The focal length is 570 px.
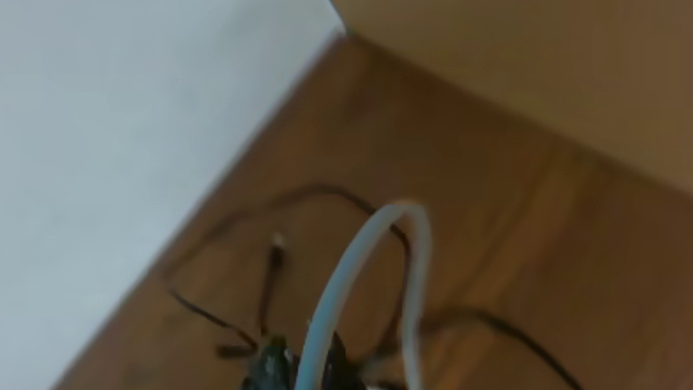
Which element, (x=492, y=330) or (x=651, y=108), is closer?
(x=651, y=108)

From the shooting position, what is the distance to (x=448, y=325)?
0.52m

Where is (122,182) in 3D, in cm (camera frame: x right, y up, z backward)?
(-23.3, 1.3, -57.5)

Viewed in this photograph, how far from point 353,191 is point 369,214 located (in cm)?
3.3

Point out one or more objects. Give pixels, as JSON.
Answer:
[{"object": "white cable", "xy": [390, 216]}]

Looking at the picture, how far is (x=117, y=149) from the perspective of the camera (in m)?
0.55

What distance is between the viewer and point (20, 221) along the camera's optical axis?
511 millimetres

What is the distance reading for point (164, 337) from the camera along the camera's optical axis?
0.62 metres

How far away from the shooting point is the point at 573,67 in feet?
1.45

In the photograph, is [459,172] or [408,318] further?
[459,172]

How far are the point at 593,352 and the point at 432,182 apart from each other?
20.1cm

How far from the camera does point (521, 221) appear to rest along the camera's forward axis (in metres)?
0.53

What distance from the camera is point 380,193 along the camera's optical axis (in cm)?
58.9

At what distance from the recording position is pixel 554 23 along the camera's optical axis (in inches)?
16.20

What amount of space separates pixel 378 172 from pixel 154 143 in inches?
9.24

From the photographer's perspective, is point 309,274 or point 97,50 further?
point 309,274

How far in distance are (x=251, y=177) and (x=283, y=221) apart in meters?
0.07

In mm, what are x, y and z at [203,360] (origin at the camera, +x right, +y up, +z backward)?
(-150, -174, -591)
